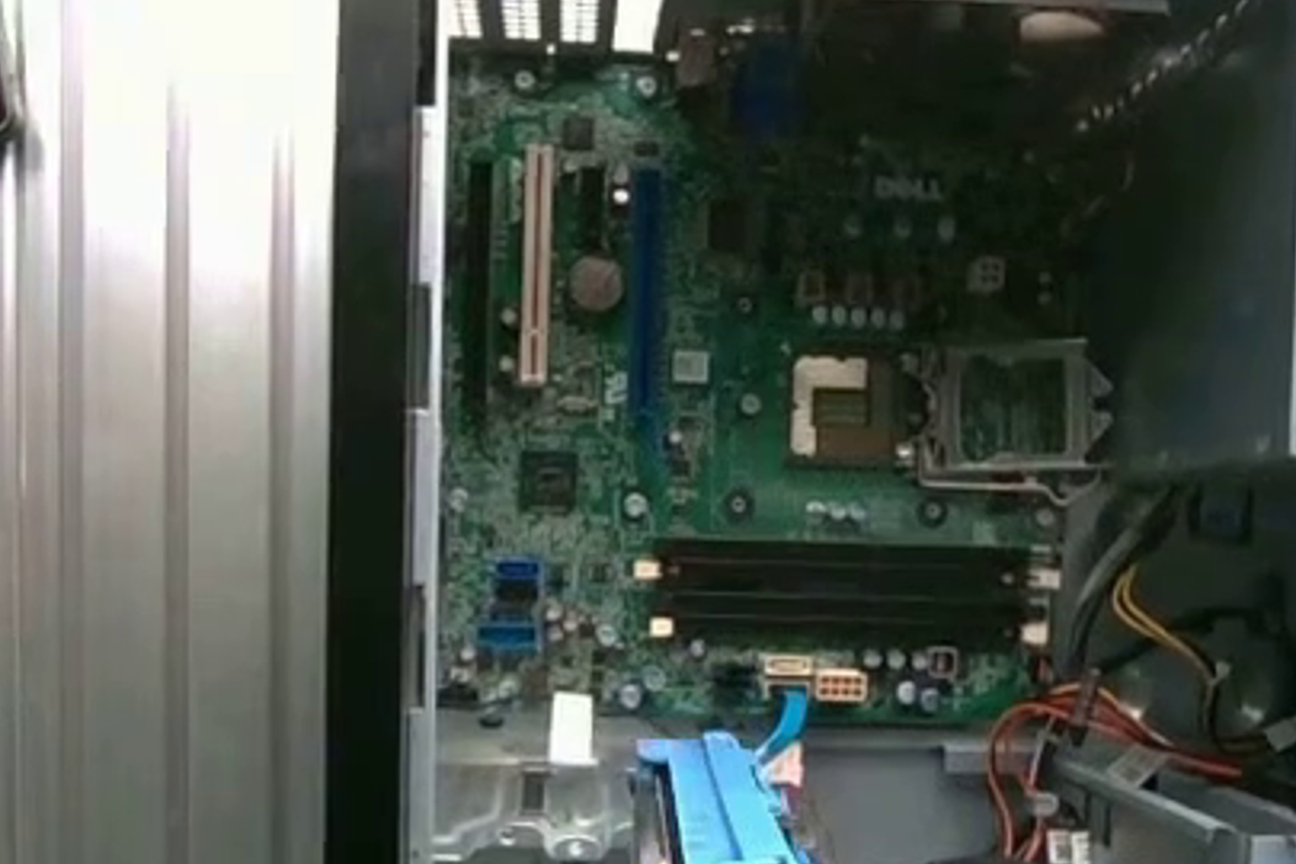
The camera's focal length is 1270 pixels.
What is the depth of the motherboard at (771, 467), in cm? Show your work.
Actual span: about 21.8 cm
Opposite edges: (767, 704), (779, 122)
Span in pixels = sqrt((779 - 767)^2 + (704 - 122)^2) = 582 px
Depth = focal length * actual span / span in pixels = 1270 * 21.8 / 582 = 47.6 cm
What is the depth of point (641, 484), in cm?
47.6
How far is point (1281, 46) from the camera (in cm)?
35.3
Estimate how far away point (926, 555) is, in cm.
48.0
